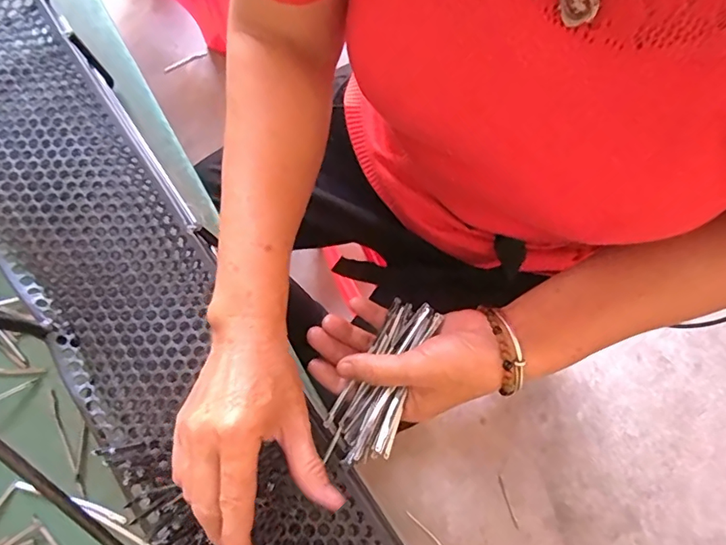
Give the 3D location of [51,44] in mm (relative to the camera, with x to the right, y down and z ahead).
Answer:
(-276, -202, 455)

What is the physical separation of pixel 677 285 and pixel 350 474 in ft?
0.84

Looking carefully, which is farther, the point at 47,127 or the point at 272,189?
the point at 47,127

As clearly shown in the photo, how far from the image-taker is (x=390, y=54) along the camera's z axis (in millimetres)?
309

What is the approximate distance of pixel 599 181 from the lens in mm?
284

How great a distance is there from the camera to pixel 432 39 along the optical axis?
0.922 feet

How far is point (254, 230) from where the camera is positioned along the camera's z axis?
33.5 cm

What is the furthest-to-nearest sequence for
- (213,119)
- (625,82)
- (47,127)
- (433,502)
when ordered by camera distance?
(213,119), (433,502), (47,127), (625,82)

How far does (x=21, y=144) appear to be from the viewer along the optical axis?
1.412 feet

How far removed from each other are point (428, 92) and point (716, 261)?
0.22 m

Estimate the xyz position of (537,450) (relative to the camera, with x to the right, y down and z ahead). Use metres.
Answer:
(0.358, 0.366, 1.023)

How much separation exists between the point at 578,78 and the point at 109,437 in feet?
1.25

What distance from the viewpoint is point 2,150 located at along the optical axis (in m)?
0.43

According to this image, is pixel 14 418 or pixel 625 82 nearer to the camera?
pixel 625 82

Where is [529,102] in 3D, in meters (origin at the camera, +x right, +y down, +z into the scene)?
(0.090, -0.091, 0.275)

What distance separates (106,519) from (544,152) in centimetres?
44.6

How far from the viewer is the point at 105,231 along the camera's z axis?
41.0 centimetres

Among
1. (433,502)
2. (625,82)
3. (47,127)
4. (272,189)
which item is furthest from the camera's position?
(433,502)

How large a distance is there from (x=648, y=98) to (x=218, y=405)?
271 millimetres

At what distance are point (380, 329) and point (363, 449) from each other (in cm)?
8.5

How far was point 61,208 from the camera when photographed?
412mm

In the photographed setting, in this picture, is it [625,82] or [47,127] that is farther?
[47,127]

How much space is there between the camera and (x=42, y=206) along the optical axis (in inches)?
16.24
